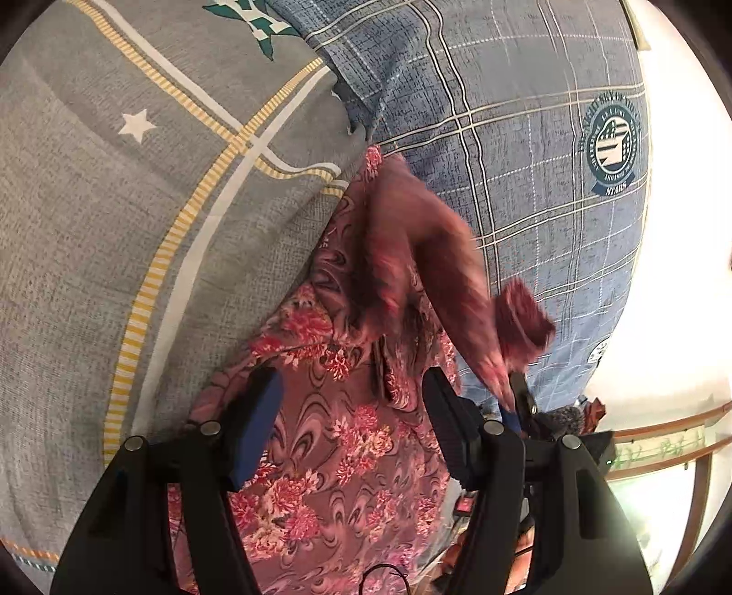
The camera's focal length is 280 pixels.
The surface at (384, 72) is at a depth of nineteen centimetres.
The surface at (282, 149) has a depth from the camera of fifteen centimetres.
How much farther the surface at (496, 226) is than the surface at (240, 472) from the camera: twenty-three centimetres.
Comparing how far the surface at (266, 72) and the surface at (192, 207) are from the camera, the farther is the surface at (266, 72).
Relative to the camera, the surface at (318, 349) sits at a depth of fourteen centimetres.
